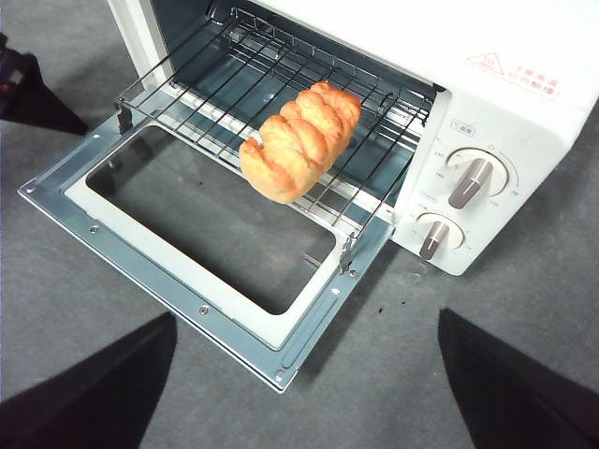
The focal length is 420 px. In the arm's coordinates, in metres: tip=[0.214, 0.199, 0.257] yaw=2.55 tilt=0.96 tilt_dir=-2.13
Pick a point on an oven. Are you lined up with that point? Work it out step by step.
Oven: pixel (469, 121)
Going straight down, the gripper lands at: (317, 435)
Error right in the image ~ 0.083 m
Error up in the image ~ 0.127 m
Image right, in the arm's axes = (cos(yaw), sin(yaw)) = (cos(2.55), sin(2.55)) = (-0.830, 0.558)
Image up, in the arm's axes = (-sin(yaw), cos(yaw)) = (-0.558, -0.830)
Move = error right * image right + error up * image up = 0.083 * (-0.830, 0.558) + 0.127 * (-0.558, -0.830) = (-0.140, -0.059) m
New position = tip + move = (0.214, 0.199) + (-0.140, -0.059) = (0.074, 0.140) m
Length of the move = sqrt((-0.140)**2 + (-0.059)**2) = 0.152 m
Lined up (within 0.02 m)? 0.152 >= 0.02, so no
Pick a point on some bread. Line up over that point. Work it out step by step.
Bread: pixel (306, 136)
Going straight down, the gripper lands at: (317, 435)
Error right in the image ~ -0.005 m
Error up in the image ~ 0.176 m
Image right, in the arm's axes = (cos(yaw), sin(yaw)) = (cos(2.55), sin(2.55)) = (-0.830, 0.558)
Image up, in the arm's axes = (-sin(yaw), cos(yaw)) = (-0.558, -0.830)
Move = error right * image right + error up * image up = -0.005 * (-0.830, 0.558) + 0.176 * (-0.558, -0.830) = (-0.094, -0.149) m
New position = tip + move = (0.214, 0.199) + (-0.094, -0.149) = (0.120, 0.050) m
Length of the move = sqrt((-0.094)**2 + (-0.149)**2) = 0.176 m
Lined up to begin with (within 0.02 m)? 0.176 >= 0.02, so no
